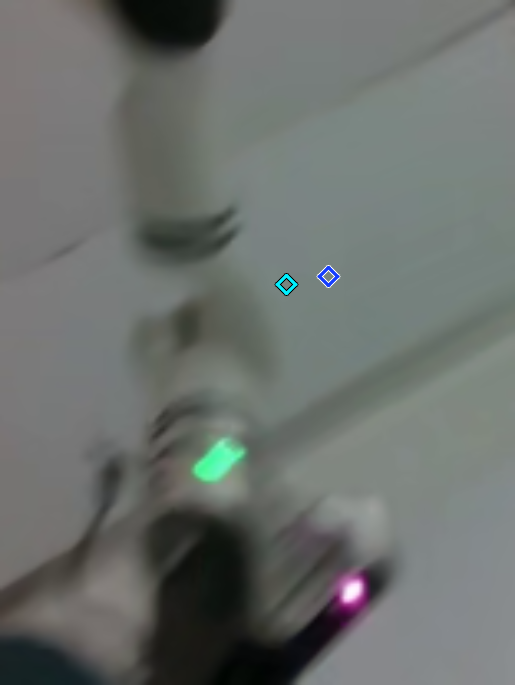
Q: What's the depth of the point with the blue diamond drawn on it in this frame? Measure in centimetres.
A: around 145 centimeters
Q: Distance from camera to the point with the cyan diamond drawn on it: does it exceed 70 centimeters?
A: yes
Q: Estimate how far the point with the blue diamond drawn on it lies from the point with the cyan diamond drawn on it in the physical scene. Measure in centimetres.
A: around 6 centimeters
